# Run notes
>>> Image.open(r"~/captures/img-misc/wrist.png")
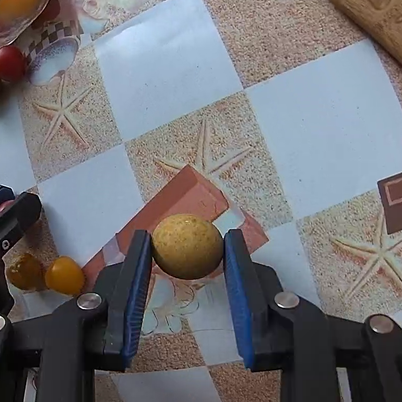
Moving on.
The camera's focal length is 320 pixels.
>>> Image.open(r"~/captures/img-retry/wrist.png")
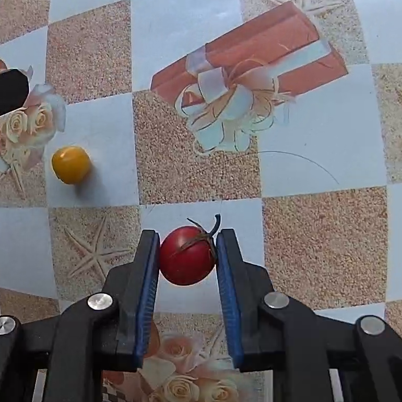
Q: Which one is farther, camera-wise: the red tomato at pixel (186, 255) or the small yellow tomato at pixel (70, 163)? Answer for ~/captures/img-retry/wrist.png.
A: small yellow tomato
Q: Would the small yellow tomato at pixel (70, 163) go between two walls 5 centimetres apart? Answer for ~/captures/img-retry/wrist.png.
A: Yes.
